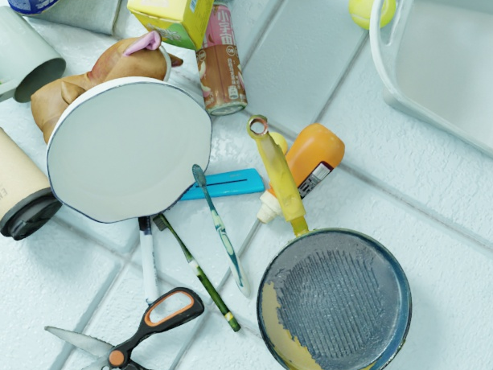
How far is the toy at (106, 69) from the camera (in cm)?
93.7
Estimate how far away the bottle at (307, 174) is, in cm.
97.3
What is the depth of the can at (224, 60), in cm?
99.6
